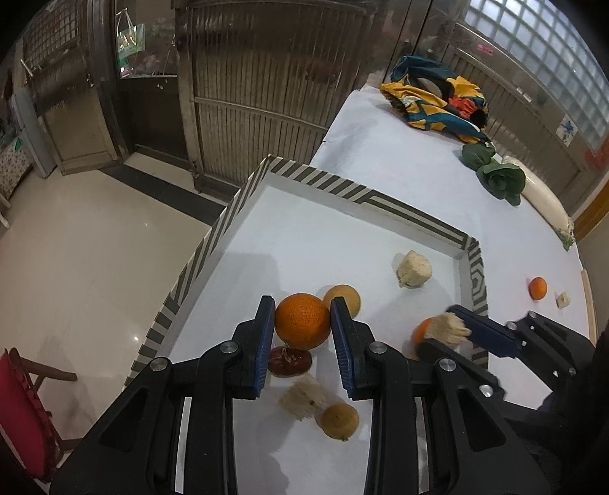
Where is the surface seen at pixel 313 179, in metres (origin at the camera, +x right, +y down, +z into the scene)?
(0.010, -0.062, 0.205)

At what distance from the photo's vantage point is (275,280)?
0.17 m

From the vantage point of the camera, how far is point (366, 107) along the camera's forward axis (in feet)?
1.30

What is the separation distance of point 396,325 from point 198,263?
0.501 feet

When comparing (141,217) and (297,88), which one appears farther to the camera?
(141,217)

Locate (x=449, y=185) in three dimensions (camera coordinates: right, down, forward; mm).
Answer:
(222, -95, 293)

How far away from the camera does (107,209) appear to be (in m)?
1.06

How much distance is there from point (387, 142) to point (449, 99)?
0.981 feet

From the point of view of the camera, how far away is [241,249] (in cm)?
18.2

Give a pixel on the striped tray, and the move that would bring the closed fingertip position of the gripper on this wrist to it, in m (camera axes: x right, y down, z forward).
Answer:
(324,189), offset (0.021, -0.089, 0.078)

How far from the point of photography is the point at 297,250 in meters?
0.19

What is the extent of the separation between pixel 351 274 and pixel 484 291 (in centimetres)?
12.4

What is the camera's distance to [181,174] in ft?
4.20

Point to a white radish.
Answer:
(544,202)

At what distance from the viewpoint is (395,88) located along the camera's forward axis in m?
0.35

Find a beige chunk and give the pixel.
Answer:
[563,300]

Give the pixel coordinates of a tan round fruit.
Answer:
[348, 295]

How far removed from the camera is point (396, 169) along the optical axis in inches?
11.14

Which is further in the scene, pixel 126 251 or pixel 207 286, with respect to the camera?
pixel 126 251

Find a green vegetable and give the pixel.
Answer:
(499, 179)

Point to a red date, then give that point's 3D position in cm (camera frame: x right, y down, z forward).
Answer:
(290, 361), at (-0.7, 6.7, 12.9)

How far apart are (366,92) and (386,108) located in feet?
0.29

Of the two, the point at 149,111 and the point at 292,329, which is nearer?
the point at 292,329
